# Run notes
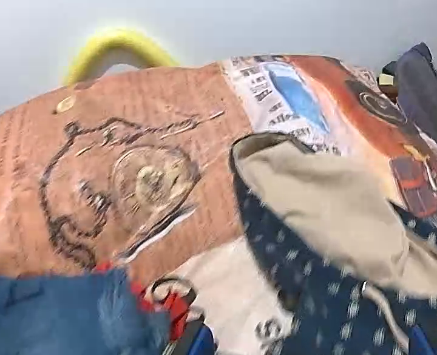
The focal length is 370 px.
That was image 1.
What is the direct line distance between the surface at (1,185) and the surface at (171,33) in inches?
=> ~38.6 in
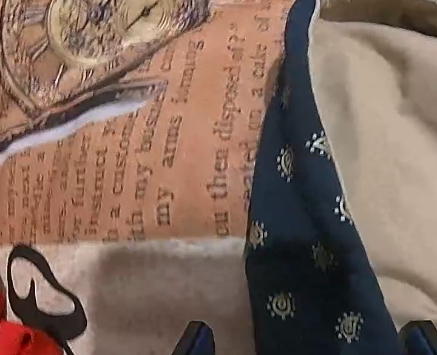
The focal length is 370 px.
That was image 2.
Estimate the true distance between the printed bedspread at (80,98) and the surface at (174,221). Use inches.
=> ~3.6 in
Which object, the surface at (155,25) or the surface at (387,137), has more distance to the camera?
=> The surface at (155,25)
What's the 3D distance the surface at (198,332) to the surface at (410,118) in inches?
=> ~3.9 in
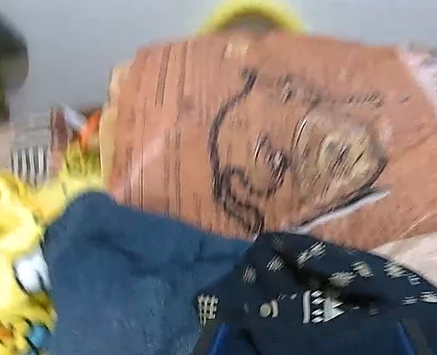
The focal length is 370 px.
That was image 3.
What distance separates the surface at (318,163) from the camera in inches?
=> ~16.6 in
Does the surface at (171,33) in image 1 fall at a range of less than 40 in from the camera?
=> No
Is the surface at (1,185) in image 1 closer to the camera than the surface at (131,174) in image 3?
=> No
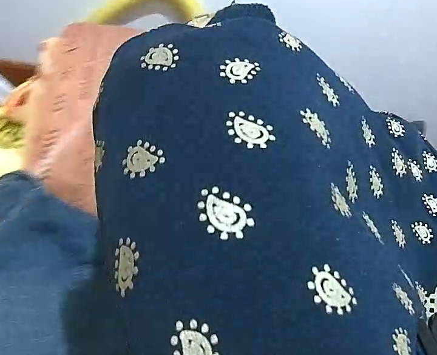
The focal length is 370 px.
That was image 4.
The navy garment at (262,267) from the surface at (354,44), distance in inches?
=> ~57.6 in
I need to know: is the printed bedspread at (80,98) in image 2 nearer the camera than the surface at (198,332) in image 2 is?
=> No
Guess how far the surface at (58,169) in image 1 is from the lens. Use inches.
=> ~18.0 in
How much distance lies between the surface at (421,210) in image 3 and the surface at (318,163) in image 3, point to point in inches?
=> ~5.2 in
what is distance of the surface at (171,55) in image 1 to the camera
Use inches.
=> ~51.4 in
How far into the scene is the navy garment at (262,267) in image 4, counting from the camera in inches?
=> ~3.2 in
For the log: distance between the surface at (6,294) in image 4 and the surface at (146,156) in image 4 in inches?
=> ~8.0 in
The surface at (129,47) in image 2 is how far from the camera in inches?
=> ~7.7 in
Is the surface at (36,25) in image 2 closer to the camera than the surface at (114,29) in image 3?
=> Yes
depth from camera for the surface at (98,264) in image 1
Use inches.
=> ~17.6 in
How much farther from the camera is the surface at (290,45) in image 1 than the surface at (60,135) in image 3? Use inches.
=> 24.1 in
